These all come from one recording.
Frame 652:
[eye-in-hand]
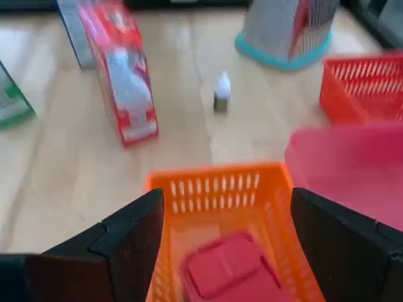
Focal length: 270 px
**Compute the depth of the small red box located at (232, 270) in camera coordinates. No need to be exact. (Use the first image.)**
14 centimetres or so.

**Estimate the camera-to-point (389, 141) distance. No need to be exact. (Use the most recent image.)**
Somewhere near 26 centimetres.

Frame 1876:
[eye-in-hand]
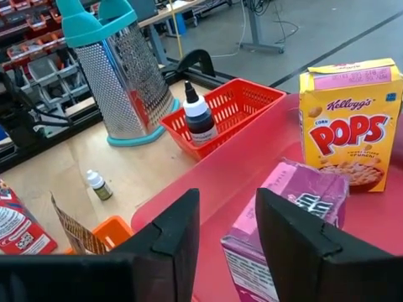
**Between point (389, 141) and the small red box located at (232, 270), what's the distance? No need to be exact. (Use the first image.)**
Looks like 22 centimetres.

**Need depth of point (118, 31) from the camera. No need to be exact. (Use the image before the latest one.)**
Somewhere near 22 centimetres.

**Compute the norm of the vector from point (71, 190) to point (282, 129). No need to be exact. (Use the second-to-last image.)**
~24 centimetres

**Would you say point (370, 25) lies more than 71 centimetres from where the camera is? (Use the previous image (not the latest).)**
nope

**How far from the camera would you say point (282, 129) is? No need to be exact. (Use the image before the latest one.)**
Roughly 32 centimetres from the viewpoint.

